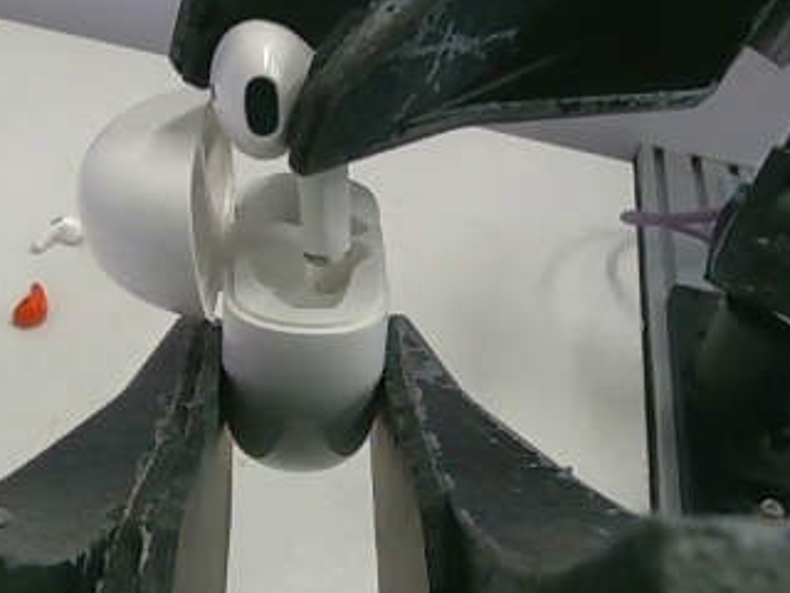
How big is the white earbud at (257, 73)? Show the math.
Real size ≈ 1.4 cm
Edges: (237, 147), (272, 23)
Apparent size = √((272 - 237)² + (147 - 23)²) = 129 px
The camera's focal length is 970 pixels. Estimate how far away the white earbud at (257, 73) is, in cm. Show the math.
Depth = focal length · real size / apparent size = 970 · 1.4 / 129 = 10.5 cm
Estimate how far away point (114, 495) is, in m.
0.080
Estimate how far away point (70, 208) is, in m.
0.593
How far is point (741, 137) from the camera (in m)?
0.761
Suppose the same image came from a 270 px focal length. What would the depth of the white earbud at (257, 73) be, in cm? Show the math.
Depth = focal length · real size / apparent size = 270 · 1.4 / 129 = 2.9 cm
